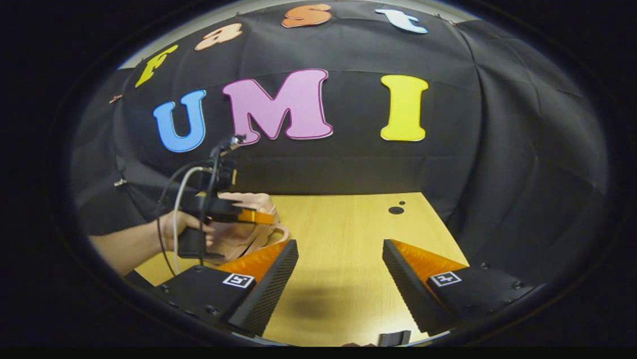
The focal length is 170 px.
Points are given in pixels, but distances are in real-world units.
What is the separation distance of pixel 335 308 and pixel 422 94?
73.1 centimetres

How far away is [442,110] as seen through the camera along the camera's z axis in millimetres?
440

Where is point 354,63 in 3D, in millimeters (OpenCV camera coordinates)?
(101, -428, 414)

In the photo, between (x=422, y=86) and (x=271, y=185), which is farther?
(x=271, y=185)

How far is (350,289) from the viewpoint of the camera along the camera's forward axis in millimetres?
292

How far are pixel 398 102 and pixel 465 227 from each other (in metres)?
0.72

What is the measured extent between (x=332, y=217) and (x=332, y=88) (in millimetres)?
482

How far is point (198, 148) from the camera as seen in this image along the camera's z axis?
0.63 meters

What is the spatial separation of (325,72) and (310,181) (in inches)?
18.19

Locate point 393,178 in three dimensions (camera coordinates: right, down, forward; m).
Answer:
(0.288, -0.007, 0.619)

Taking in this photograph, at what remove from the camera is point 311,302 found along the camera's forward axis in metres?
0.27

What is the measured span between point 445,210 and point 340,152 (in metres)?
0.62

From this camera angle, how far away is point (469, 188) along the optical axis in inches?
21.69

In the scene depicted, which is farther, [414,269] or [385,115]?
[385,115]

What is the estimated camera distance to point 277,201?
2.289 feet

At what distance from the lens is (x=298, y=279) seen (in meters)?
0.33

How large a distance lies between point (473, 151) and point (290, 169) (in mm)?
787

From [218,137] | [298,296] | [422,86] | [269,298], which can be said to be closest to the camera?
[269,298]

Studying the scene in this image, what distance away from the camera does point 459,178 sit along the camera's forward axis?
56.6cm

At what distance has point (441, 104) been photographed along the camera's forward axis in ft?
1.41

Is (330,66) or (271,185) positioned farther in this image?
(271,185)

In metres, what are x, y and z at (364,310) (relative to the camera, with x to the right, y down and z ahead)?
(0.082, 0.296, 0.231)

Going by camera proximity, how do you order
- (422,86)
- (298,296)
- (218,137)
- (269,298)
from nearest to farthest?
(269,298)
(298,296)
(422,86)
(218,137)
